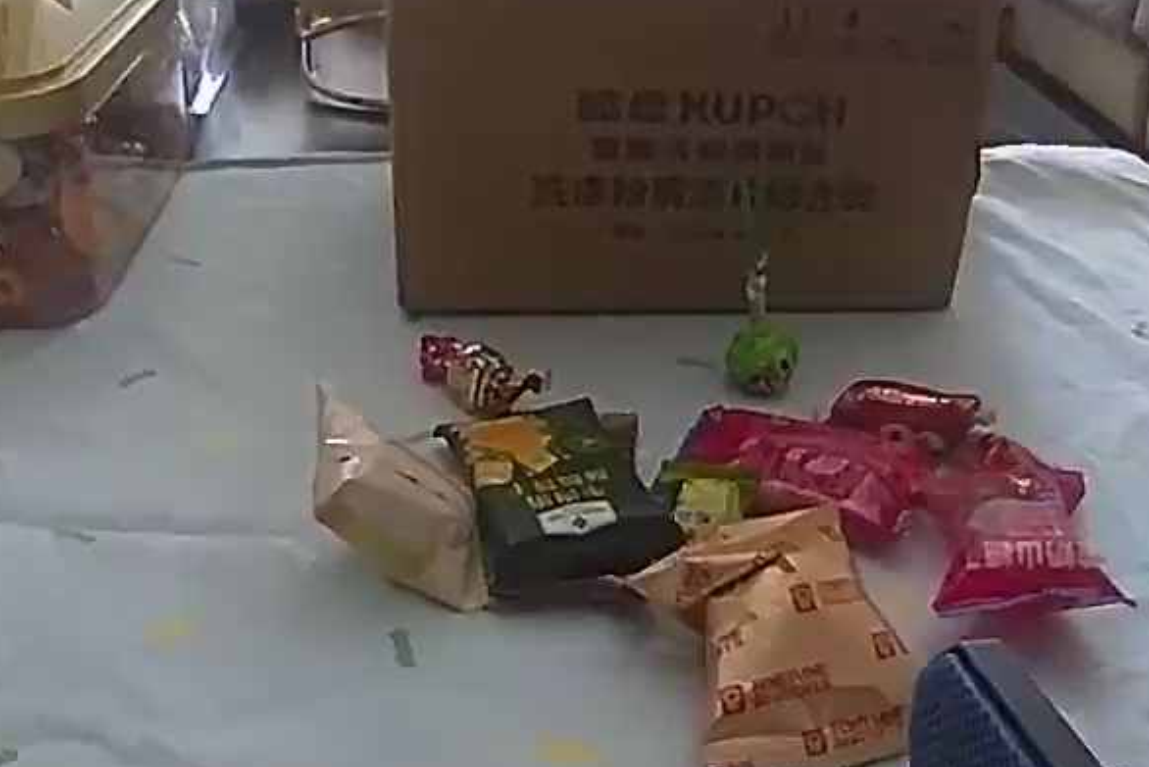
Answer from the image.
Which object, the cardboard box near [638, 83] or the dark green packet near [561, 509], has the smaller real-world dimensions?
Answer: the dark green packet
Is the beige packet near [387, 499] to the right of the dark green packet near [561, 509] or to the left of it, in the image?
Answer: left
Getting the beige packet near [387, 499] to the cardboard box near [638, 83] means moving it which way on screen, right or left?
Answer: right
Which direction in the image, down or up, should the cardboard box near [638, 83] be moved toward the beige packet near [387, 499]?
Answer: down
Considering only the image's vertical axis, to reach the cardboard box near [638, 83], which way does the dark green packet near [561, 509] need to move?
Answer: up
